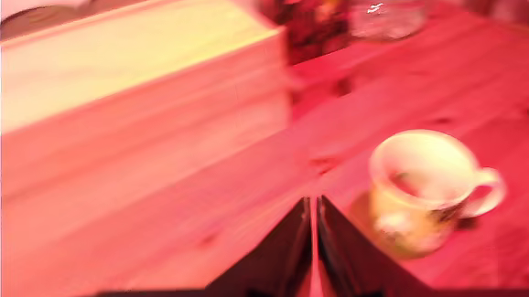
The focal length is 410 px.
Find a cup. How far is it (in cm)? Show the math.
Pixel: (426, 175)
Edges: (374, 220), (470, 151)
Span in pixels = sqrt((470 - 374)^2 + (220 - 151)^2) = 118 px
True span: about 10.5 cm
Depth = focal length * true span / span in pixels = 410 * 10.5 / 118 = 36.5 cm
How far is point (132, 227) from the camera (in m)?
0.400
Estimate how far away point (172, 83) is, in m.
0.366
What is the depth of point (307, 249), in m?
0.105
